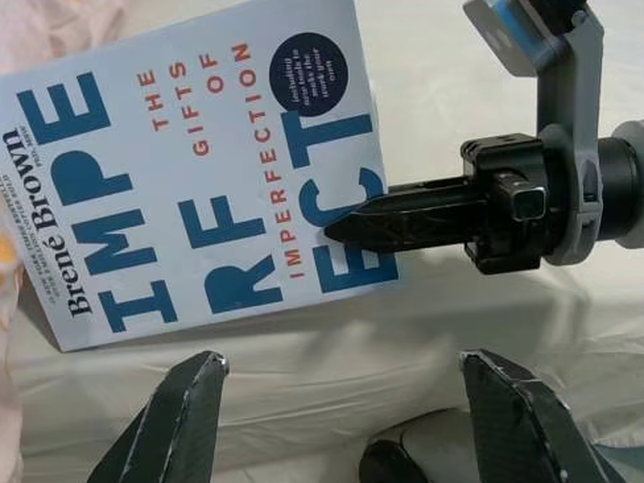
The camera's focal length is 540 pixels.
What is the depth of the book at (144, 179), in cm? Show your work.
True span: about 18.8 cm
Edge pixels: (3, 209), (377, 131)
Span in the image = sqrt((377 - 3)^2 + (209 - 131)^2) = 382 px
Distance = focal length * true span / span in the image = 540 * 18.8 / 382 = 26.6 cm
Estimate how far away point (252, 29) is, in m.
0.232
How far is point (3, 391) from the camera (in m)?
0.237
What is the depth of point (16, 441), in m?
0.239
